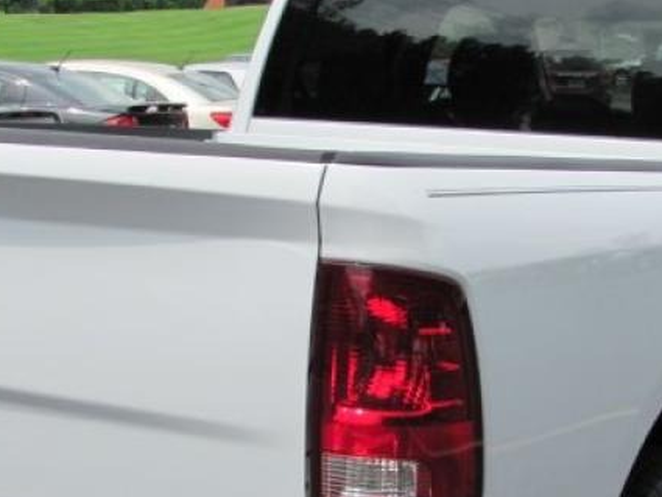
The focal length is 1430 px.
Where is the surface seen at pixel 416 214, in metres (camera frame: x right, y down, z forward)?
(0.13, -0.05, 2.18)

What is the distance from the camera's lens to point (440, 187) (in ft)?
7.34

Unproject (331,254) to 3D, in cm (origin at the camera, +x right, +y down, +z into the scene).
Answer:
(0, 1, 219)

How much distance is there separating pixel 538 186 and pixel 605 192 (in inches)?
8.7

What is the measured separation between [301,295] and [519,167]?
20.9 inches

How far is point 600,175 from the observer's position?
106 inches

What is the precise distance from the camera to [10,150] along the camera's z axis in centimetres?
250

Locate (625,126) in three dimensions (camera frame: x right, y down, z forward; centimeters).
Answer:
(81, -33, 399)

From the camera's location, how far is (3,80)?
1636 cm

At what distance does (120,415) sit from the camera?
238cm

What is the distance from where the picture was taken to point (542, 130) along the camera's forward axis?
4.08 metres

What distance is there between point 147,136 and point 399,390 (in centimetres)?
119

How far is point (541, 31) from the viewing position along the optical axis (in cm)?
412

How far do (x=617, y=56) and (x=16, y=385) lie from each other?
217 cm

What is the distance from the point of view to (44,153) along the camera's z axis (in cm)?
247

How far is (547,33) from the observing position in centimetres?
411

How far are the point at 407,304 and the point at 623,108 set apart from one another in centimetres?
199
